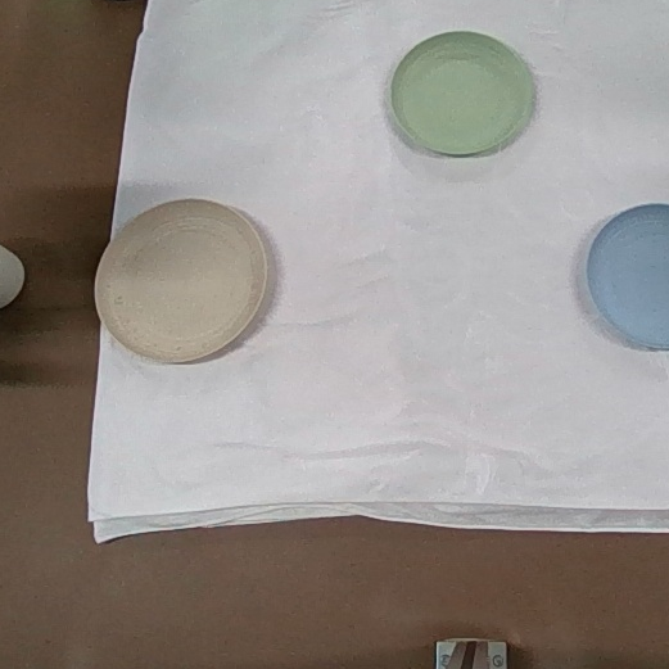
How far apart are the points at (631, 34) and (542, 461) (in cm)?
63.6
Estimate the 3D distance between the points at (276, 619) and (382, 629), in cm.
12.3
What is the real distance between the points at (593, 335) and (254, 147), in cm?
53.6
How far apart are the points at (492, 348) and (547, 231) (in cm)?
17.9
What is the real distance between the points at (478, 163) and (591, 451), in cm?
41.6
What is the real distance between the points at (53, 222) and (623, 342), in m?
0.791
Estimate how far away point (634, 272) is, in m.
1.110
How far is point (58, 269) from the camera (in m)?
1.145
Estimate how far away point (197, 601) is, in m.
0.993
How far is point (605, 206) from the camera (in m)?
1.154
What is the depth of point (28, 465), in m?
1.049
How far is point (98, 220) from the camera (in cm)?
116.0
